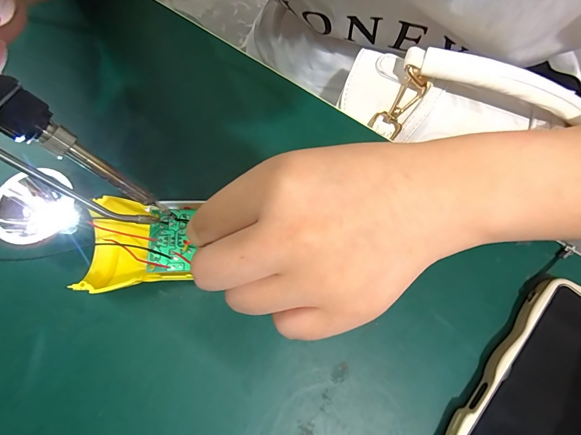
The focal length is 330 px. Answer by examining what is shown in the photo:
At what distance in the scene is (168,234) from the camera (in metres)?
0.181

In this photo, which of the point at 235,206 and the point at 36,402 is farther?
the point at 36,402

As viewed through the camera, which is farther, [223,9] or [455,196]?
[223,9]

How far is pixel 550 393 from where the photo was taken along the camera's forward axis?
24.7cm

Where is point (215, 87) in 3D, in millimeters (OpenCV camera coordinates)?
(-56, -98, 247)

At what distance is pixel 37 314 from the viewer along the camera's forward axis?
442 millimetres

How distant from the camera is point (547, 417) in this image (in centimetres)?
23.8

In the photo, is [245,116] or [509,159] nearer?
[509,159]

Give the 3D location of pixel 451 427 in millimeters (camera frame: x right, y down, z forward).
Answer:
(85, 111, 174)

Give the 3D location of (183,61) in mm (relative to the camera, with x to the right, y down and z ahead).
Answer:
(-82, -120, 252)

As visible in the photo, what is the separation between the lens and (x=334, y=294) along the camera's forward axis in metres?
0.119

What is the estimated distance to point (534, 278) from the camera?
20.6cm

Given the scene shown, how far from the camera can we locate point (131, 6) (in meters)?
0.266

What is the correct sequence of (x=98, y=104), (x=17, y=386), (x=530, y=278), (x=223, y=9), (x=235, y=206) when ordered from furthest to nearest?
1. (x=223, y=9)
2. (x=17, y=386)
3. (x=98, y=104)
4. (x=530, y=278)
5. (x=235, y=206)

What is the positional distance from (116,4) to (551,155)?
31.5cm

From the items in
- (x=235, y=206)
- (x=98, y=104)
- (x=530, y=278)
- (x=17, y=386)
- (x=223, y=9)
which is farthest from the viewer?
(x=223, y=9)

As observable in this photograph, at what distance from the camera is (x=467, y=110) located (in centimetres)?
22.8

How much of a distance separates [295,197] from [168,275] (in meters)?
0.102

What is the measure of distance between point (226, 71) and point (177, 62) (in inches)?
1.50

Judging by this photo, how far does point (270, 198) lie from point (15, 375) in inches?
20.48

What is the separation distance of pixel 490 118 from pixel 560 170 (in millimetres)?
102

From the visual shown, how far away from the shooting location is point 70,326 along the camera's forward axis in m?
0.475

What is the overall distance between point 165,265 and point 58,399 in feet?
1.492
